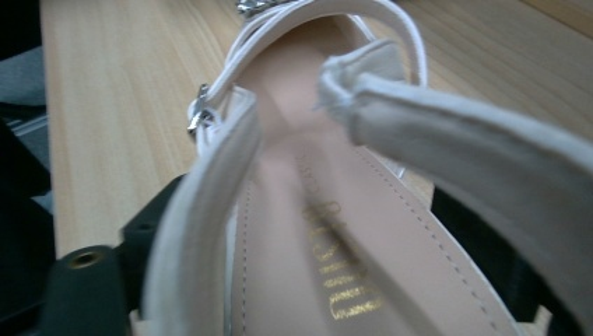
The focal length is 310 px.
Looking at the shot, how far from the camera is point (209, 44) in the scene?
210 millimetres

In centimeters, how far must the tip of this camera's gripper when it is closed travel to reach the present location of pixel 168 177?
8.3

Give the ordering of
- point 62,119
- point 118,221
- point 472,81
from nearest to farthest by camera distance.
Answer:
point 118,221 → point 472,81 → point 62,119

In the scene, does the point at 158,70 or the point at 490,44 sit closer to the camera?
the point at 490,44

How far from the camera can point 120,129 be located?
17.5 cm

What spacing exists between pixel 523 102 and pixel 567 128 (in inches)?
0.85

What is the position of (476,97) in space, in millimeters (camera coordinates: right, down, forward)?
(95, -37, 159)

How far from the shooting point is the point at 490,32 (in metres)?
0.184

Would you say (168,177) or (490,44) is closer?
(168,177)

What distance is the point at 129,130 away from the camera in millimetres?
174

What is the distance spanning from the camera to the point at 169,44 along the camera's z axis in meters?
0.215

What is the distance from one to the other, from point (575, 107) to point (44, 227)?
288 millimetres

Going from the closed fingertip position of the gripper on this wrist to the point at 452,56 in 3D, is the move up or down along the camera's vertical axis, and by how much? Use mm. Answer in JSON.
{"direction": "up", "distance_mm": 71}

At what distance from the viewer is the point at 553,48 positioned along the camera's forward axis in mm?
172

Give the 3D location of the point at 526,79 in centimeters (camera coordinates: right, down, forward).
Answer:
(12.4, -4.7, 16.2)

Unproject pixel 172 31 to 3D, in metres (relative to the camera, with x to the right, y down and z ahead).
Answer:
(-0.091, -0.100, 0.223)

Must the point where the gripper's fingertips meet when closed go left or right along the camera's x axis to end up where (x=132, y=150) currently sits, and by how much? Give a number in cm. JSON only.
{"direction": "left", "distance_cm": 9.8}

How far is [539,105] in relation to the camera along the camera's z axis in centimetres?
15.1

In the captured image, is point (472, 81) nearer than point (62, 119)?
Yes

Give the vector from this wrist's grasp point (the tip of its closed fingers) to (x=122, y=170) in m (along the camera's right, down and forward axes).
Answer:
(-0.100, -0.005, 0.047)

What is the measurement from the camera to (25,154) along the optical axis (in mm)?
361

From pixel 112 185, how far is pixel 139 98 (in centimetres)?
6.2

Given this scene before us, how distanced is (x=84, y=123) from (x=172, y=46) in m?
0.078

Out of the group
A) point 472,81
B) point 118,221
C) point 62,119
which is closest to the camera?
point 118,221

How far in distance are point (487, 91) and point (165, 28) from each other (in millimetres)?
219

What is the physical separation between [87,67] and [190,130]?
0.110 meters

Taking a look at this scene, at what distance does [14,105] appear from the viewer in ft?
3.499
